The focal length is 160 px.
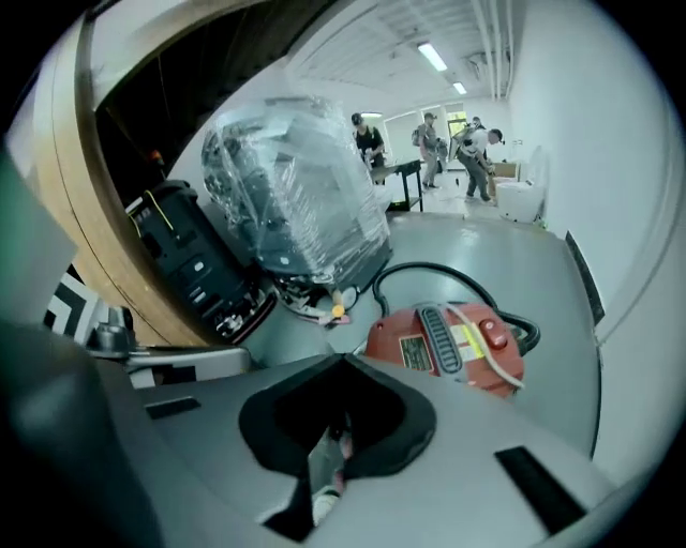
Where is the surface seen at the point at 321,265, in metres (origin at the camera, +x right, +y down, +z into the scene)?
(-0.097, -0.045, 0.701)

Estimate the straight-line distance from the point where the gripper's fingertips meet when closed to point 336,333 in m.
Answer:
0.725

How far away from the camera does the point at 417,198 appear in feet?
6.381

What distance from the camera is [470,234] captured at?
108.4 centimetres

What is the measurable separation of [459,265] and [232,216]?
4.137 ft

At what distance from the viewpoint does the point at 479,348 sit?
183 mm

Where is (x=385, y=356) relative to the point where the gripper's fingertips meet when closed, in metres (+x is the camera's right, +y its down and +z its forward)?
(0.069, 0.067, 0.115)

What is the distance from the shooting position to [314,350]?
2.454ft

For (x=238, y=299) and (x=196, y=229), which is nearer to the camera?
(x=196, y=229)

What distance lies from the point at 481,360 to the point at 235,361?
290 mm

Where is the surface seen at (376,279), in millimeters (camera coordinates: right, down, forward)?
(204, 22, 971)

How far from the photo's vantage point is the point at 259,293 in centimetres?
110.4

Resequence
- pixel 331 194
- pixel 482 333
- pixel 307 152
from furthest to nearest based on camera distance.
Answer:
pixel 331 194 > pixel 307 152 > pixel 482 333

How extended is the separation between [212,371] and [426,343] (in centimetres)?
25.7

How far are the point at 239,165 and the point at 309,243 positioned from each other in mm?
399

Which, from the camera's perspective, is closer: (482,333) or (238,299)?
(482,333)

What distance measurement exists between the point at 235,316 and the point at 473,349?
1179 millimetres

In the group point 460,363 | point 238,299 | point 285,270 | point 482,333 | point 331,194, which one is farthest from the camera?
point 238,299

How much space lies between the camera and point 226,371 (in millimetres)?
98

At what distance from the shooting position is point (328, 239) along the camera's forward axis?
68.6 centimetres

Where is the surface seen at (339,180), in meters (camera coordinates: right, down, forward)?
(-0.017, -0.418, 0.644)

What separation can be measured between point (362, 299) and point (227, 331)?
88.3cm

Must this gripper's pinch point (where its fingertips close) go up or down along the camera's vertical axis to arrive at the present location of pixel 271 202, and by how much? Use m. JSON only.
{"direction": "up", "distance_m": 0.322}

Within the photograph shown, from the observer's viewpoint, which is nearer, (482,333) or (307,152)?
(482,333)

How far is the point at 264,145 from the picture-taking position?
42.9cm

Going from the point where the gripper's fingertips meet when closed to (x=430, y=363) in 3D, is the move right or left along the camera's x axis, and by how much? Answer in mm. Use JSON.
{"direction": "right", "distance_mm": 128}

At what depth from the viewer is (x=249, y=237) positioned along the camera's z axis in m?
0.742
